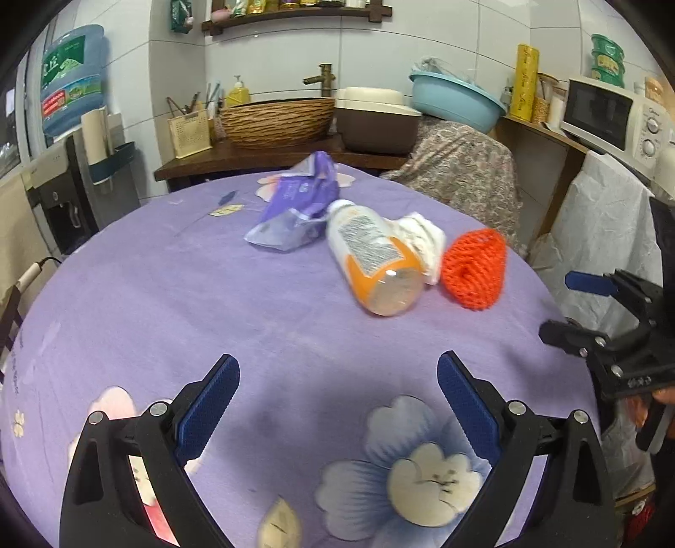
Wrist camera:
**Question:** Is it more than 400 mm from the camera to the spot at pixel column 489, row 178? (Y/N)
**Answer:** Y

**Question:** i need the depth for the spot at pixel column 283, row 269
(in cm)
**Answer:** 26.1 cm

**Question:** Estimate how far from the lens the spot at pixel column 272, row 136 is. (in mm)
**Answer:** 637 mm

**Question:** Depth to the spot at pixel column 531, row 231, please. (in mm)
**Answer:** 898 mm

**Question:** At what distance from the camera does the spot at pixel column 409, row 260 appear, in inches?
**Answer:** 7.6 in

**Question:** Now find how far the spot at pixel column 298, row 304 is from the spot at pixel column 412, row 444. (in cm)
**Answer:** 15.2 cm

